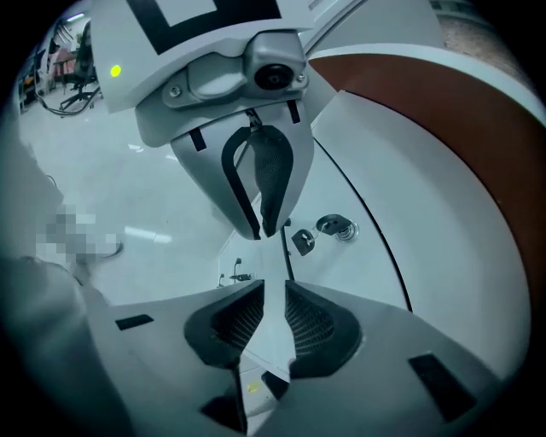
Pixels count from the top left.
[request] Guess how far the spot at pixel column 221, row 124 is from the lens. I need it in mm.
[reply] 81mm
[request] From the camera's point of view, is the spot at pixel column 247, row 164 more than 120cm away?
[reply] No
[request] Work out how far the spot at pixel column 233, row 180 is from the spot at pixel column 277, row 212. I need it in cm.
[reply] 5cm
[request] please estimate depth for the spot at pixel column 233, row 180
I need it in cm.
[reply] 10cm
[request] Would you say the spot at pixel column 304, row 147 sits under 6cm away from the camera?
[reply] No
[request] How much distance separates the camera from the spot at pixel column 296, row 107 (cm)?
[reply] 9cm
